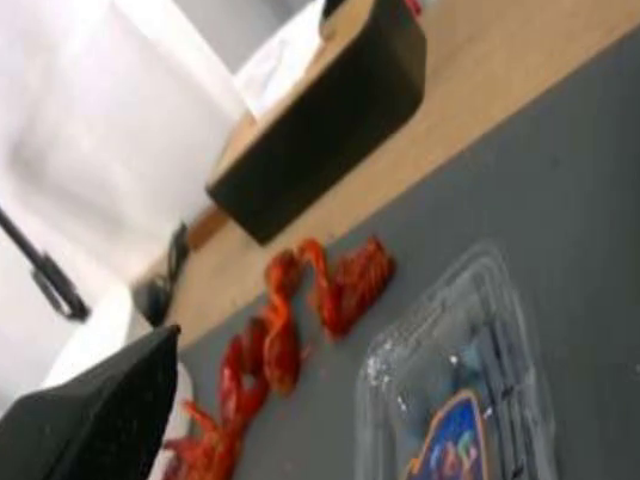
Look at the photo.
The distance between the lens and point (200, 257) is 799 mm.
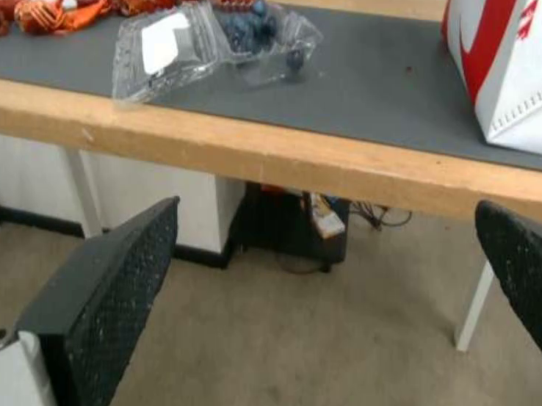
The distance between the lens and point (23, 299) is 1262 mm.
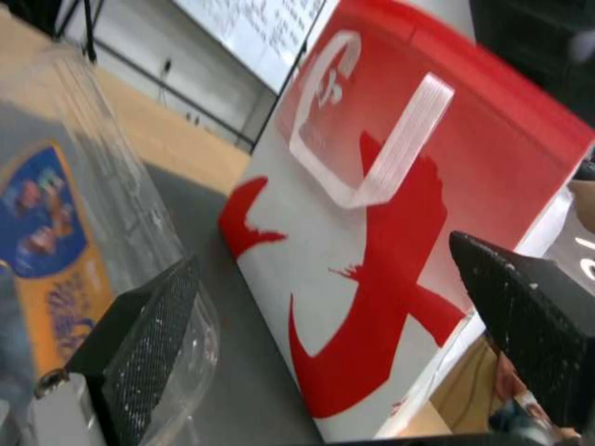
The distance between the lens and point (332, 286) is 291 mm.
